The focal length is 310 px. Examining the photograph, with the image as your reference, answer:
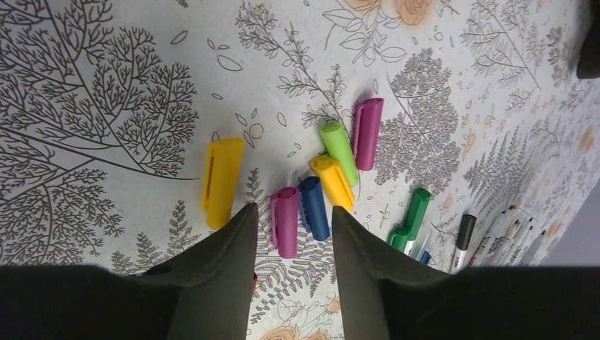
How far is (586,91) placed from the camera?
0.372m

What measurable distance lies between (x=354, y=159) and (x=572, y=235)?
708 mm

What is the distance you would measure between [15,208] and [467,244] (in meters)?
0.345

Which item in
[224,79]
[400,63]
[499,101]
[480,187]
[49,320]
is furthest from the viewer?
[480,187]

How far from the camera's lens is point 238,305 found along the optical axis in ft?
0.304

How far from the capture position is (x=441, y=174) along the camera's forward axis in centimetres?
24.9

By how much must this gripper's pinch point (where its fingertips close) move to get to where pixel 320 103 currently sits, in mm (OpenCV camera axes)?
(12, -54, 7)

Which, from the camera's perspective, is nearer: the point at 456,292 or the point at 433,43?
the point at 456,292

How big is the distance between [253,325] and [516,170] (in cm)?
32.6

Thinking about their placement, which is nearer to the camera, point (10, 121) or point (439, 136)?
point (10, 121)

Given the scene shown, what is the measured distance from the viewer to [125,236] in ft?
0.412

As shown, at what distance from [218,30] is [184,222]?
0.083 meters

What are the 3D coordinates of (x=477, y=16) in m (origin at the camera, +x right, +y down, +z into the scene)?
(0.118, -0.104, 0.201)

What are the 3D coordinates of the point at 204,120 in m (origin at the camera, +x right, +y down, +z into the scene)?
(-0.040, -0.022, 0.126)

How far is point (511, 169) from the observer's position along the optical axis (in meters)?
0.330

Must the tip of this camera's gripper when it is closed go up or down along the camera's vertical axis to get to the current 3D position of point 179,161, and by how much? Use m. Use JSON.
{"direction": "up", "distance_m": 0.024}

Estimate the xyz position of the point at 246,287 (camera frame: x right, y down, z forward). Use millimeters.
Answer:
(-19, 40, 107)

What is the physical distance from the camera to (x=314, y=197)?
163mm

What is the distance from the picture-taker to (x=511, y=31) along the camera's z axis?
23.0 centimetres

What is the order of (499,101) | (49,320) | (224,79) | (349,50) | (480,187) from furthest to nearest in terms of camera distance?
(480,187) → (499,101) → (349,50) → (224,79) → (49,320)

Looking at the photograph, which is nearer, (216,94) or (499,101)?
(216,94)

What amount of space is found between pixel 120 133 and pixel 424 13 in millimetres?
168

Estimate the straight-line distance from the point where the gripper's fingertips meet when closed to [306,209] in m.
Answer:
0.018

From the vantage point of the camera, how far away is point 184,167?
129 mm

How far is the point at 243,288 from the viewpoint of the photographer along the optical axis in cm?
9.9

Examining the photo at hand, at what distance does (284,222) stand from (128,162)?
77 mm

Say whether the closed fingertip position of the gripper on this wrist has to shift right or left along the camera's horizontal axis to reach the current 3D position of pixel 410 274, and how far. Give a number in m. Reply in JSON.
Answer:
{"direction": "right", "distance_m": 0.027}
